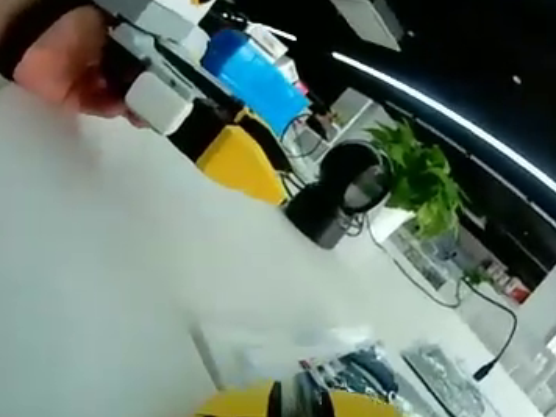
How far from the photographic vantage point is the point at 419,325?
1.413 ft

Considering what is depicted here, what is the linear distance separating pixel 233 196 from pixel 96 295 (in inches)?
8.78

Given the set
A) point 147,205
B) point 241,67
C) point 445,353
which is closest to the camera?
point 147,205

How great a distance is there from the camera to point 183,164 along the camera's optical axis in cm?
30.0

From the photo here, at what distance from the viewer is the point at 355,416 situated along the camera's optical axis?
8.2 centimetres

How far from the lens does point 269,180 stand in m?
0.170

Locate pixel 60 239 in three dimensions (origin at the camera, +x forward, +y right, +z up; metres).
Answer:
(0.121, -0.095, -0.012)

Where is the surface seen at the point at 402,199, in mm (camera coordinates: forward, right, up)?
(825, 323, 27)

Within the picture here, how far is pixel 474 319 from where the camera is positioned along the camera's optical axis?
0.960 m

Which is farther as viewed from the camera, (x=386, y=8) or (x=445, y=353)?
(x=386, y=8)

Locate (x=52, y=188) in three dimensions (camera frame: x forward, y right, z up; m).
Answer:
(0.140, -0.115, 0.012)

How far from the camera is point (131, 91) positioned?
0.470 feet

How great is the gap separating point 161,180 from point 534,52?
313.0 centimetres

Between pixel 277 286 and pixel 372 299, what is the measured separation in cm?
19.5

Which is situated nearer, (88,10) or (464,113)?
(88,10)

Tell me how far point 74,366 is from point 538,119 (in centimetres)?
384.3

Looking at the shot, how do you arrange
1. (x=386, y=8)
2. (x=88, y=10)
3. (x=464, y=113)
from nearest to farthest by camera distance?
1. (x=88, y=10)
2. (x=386, y=8)
3. (x=464, y=113)

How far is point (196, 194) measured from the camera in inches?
10.46

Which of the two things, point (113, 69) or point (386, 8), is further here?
point (386, 8)

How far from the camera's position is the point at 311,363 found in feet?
0.547

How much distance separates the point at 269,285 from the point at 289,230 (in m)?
0.149

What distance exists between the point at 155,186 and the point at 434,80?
4.545 m

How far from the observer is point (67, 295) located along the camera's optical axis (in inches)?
4.05
